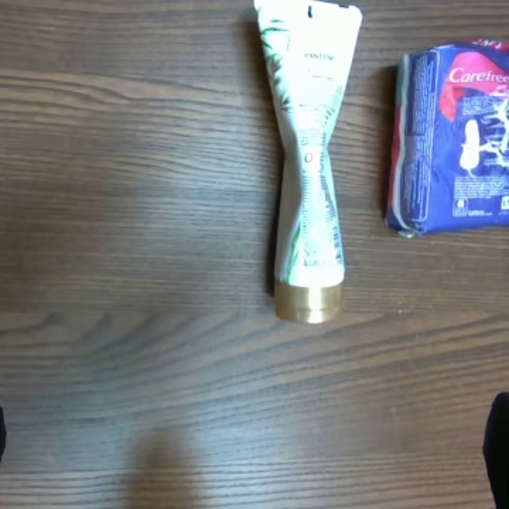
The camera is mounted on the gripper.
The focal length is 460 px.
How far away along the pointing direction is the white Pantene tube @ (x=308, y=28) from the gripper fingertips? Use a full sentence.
Counting only the direction the gripper points, the white Pantene tube @ (x=308, y=28) is ahead of the jaw tips by 9.8 inches.

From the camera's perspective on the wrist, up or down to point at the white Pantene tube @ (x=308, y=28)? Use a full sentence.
To line up on the white Pantene tube @ (x=308, y=28), the camera view shows the gripper should go up.

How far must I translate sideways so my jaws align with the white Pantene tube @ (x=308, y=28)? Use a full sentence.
Seen from the wrist camera, the white Pantene tube @ (x=308, y=28) is offset from the fingertips by 1.8 inches right.

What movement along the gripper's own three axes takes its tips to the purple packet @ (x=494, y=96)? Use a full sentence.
Along the gripper's own axes, the purple packet @ (x=494, y=96) is offset from the fingertips by 6.4 inches right, 1.4 inches up and 9.2 inches forward.

